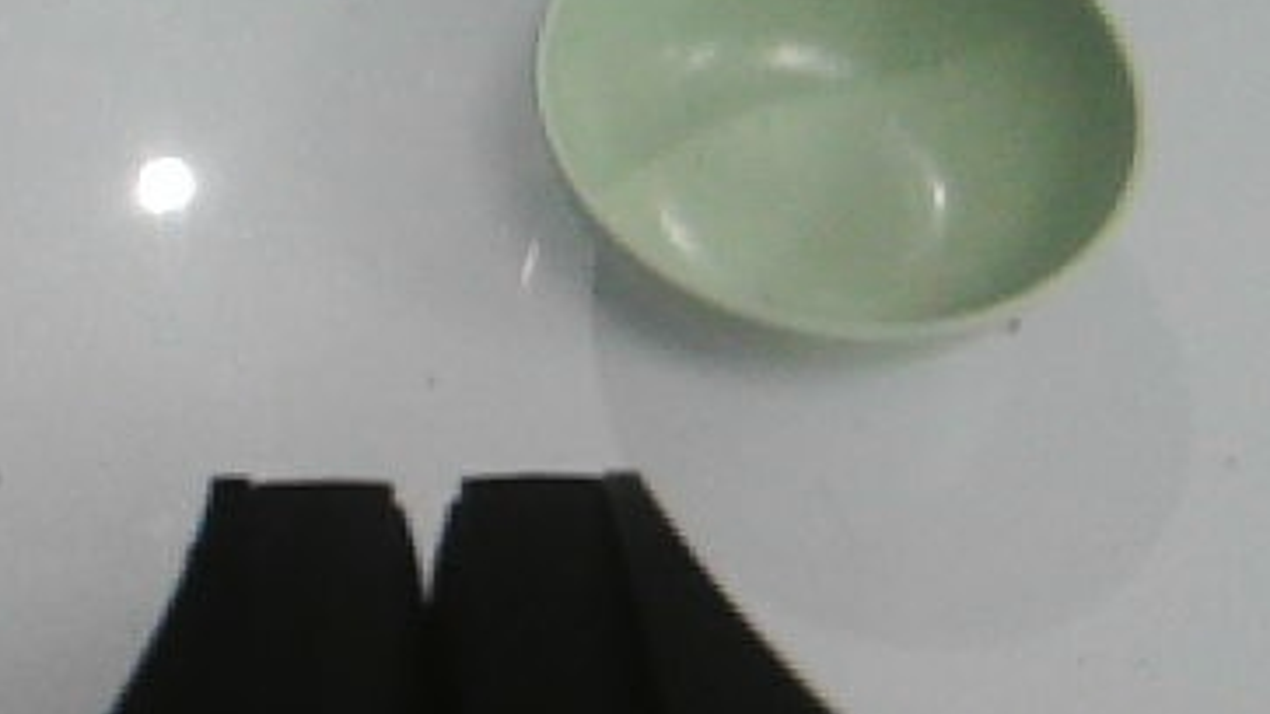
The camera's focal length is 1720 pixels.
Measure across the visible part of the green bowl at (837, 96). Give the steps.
Physical size ≈ 13.4 cm
Opposite edges: (540, 105), (1135, 105)
Apparent size = 1135 − 540 = 595 px
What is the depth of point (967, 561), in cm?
38.7
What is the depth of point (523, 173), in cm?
44.8
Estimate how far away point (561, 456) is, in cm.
40.4
